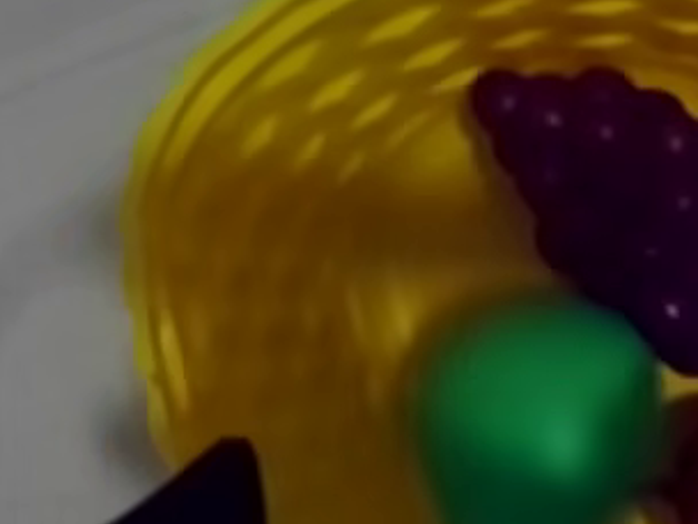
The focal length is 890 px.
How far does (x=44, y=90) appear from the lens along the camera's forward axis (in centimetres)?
34.9

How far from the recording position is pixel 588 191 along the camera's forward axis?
8.71 inches

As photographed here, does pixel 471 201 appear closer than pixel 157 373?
No

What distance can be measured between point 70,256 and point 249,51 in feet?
0.579

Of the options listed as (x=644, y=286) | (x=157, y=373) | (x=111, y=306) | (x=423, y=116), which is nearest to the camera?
(x=157, y=373)

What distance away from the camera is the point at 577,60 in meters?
0.238

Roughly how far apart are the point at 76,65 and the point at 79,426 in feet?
0.467

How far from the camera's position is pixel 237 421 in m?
0.211

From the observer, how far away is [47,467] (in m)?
0.348

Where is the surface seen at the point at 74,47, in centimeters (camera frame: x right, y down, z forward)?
(-11.4, -8.5, 34.3)

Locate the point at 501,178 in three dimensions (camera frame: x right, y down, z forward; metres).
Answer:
(0.046, -0.025, 0.266)

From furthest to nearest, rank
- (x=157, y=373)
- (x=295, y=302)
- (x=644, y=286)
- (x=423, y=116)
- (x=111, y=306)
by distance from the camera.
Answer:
(x=111, y=306), (x=423, y=116), (x=295, y=302), (x=644, y=286), (x=157, y=373)

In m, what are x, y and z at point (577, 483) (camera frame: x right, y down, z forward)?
(0.053, 0.053, 0.200)

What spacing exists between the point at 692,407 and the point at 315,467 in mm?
104

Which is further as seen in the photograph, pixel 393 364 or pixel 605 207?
pixel 393 364

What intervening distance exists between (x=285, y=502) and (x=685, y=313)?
111 millimetres

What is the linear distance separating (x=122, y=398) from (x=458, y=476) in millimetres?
167

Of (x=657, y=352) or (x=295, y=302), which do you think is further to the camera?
(x=295, y=302)

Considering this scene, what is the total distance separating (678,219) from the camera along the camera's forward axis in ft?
0.691

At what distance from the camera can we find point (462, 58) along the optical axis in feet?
0.781

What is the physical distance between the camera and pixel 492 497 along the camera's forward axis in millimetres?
206

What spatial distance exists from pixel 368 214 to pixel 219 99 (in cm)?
7.9

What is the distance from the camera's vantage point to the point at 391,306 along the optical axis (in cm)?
27.3
